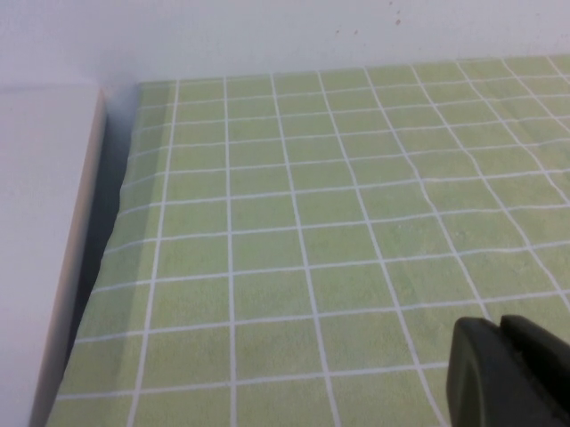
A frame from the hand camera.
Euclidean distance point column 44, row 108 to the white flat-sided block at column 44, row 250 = 22.5 cm
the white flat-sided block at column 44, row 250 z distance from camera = 37.2 cm
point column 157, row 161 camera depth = 45.5 cm
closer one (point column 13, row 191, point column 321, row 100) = point column 13, row 191
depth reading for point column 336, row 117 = 50.1 cm
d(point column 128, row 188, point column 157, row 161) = 4.0 cm
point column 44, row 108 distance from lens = 53.9 cm
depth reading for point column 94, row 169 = 47.2 cm
